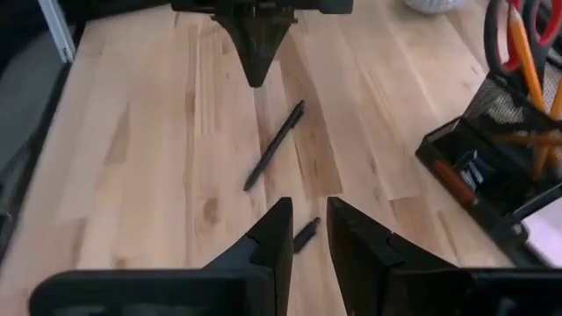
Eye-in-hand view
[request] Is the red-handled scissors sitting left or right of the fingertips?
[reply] Right.
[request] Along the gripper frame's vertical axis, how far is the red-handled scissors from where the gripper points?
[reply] Up: 1.7 in.
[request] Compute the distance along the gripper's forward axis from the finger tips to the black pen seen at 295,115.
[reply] 10.6 in.
